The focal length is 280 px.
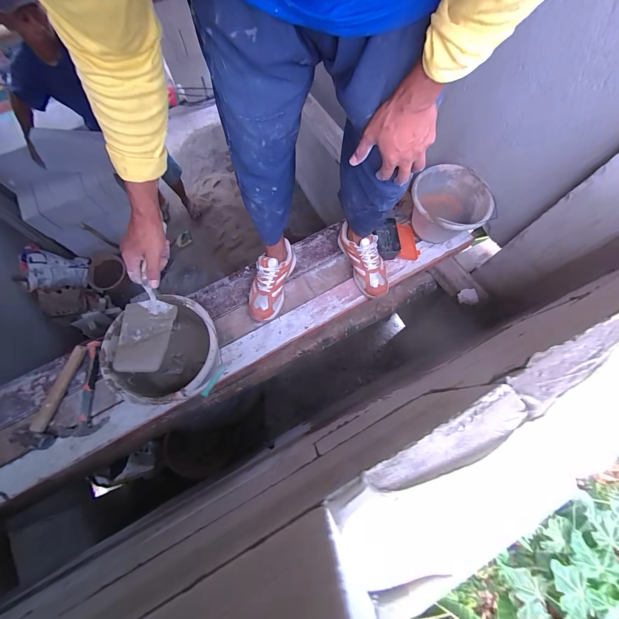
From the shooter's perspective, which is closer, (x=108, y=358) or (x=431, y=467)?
(x=431, y=467)

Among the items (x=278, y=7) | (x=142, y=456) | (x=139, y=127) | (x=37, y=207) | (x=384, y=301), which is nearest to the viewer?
(x=278, y=7)

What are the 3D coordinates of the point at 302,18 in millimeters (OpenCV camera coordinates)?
(-9, -369, 354)

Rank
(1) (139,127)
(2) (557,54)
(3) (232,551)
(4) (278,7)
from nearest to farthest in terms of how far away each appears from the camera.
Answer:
(3) (232,551), (4) (278,7), (1) (139,127), (2) (557,54)

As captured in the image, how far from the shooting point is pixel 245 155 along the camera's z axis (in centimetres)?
53.4

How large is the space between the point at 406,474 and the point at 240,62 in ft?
1.85

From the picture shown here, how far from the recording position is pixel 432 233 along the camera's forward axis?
1.01m

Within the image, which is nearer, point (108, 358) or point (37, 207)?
point (108, 358)

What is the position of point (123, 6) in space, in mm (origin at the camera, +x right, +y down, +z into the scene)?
(-175, -286, 264)

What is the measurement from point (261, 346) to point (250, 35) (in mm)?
705

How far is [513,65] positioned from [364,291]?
0.69 meters

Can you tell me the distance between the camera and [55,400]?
0.82m

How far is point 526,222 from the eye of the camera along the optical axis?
2.658 ft

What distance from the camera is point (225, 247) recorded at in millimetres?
2280

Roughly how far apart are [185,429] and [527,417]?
6.173ft

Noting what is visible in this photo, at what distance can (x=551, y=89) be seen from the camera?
2.164 feet

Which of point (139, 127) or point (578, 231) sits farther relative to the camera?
point (578, 231)

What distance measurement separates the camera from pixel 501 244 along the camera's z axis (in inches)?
37.35

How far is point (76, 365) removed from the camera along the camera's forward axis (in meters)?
0.86

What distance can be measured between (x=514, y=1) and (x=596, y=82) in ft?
1.81

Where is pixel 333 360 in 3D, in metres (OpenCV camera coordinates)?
(0.181, 0.391, 2.125)

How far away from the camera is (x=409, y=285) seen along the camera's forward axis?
1.07 m

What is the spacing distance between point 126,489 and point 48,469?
97.9 cm
